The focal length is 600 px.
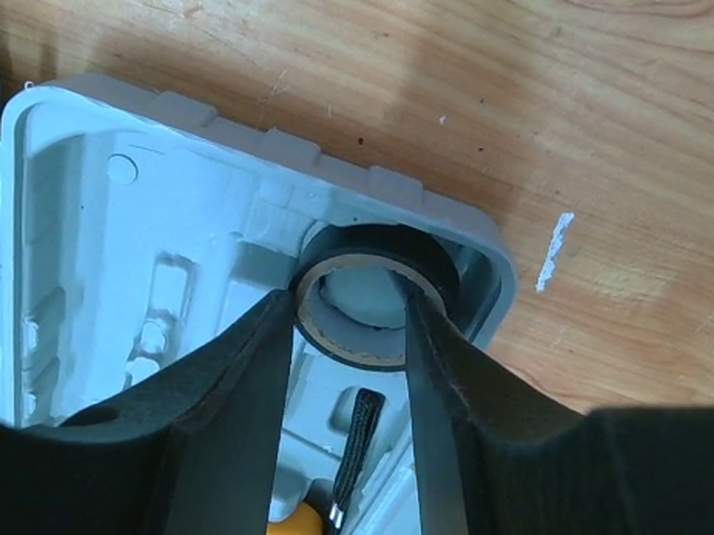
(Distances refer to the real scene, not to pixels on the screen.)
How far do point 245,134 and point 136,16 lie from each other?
38 millimetres

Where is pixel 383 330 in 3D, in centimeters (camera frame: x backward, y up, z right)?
(-16.4, -1.7, 0.7)

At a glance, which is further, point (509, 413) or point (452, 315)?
point (452, 315)

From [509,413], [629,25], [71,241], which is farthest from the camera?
[71,241]

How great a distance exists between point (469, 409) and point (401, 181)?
7.2 cm

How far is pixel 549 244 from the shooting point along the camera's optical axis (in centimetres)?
15.6

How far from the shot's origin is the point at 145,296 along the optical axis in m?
0.179

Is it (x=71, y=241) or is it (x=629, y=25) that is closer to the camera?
(x=629, y=25)

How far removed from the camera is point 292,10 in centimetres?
12.9

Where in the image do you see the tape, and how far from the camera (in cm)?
[381, 259], 13.6 cm

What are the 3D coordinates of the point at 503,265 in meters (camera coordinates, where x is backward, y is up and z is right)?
(-0.133, 0.000, 0.033)

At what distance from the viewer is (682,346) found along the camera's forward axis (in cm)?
17.0

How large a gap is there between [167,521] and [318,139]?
0.336ft

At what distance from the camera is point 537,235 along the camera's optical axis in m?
0.155

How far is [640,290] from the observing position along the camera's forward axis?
161mm

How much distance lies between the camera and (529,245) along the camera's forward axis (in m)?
0.157

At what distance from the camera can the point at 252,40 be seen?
0.441 ft

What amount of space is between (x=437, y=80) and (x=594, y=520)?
113 mm

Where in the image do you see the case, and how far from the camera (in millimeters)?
(39, 116), 129 millimeters
